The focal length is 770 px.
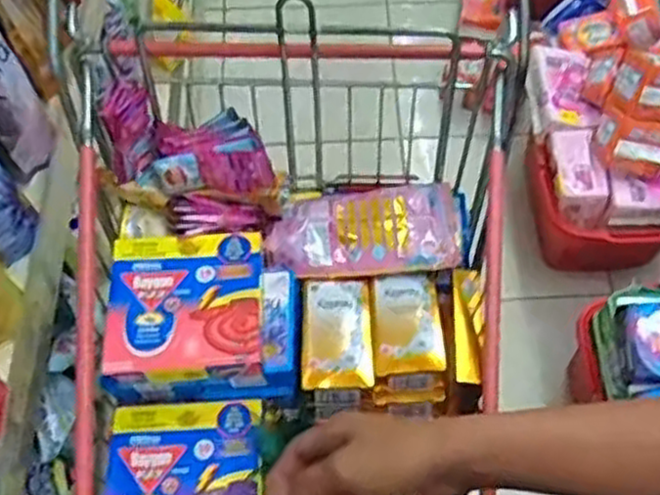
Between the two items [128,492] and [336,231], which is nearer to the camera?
[128,492]

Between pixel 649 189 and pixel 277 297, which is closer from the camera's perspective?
pixel 277 297

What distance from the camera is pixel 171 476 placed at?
2.223 ft

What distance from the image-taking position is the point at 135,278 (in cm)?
71.2

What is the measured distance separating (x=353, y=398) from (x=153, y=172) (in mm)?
295

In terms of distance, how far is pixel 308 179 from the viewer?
2.746 ft

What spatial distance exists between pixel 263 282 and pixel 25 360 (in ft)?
0.805

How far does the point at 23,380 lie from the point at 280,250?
0.896 feet

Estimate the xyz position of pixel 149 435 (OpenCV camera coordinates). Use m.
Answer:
(-0.163, 0.170, 0.699)

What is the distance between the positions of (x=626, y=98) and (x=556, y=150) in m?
0.162

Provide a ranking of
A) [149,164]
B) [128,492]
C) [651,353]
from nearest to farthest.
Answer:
1. [128,492]
2. [149,164]
3. [651,353]

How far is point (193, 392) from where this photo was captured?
718 mm

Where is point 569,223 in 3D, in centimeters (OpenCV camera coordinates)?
(45.6, -4.6, 143.7)

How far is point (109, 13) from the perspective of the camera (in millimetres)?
1167

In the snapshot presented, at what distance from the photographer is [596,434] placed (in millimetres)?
438

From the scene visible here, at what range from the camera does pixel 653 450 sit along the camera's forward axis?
16.53 inches

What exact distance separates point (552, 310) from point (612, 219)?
0.900 feet

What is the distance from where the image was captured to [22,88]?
80.7cm

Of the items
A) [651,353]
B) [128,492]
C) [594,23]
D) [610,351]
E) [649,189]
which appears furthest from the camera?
[594,23]

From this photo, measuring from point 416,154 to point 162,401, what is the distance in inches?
13.96

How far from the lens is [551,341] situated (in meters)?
1.617

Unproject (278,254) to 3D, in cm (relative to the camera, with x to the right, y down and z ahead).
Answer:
(-5.1, 0.7, 76.3)

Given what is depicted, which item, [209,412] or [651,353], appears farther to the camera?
[651,353]
